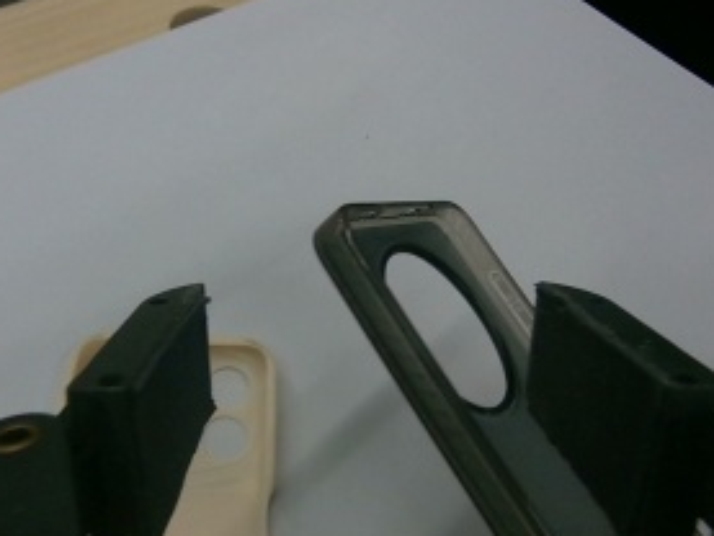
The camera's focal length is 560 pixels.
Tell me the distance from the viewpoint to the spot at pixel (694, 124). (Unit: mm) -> 377
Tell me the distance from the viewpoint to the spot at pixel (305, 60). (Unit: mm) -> 346
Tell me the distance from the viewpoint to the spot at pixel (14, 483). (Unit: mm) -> 56
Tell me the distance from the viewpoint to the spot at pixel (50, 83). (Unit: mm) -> 298
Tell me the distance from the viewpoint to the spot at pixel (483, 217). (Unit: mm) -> 304
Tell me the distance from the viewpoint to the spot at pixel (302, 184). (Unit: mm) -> 293
